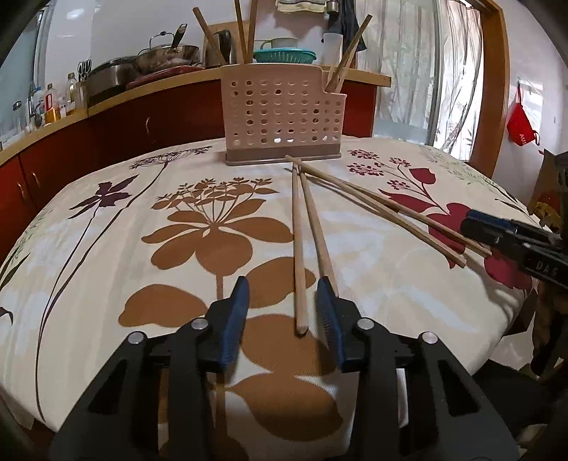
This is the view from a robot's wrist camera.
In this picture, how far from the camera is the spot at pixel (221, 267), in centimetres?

Approximately 14.2 centimetres

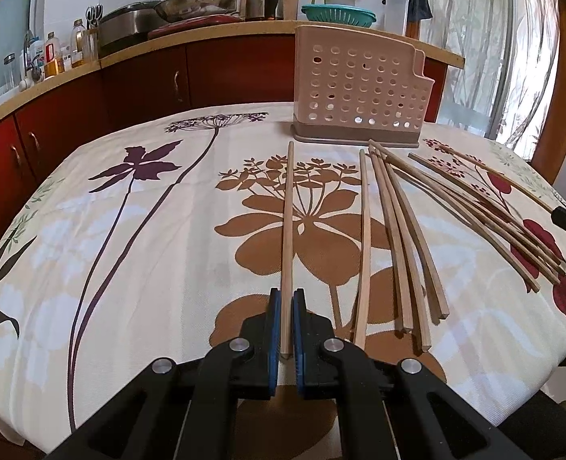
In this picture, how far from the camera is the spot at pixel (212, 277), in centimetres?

Approximately 14.2 centimetres

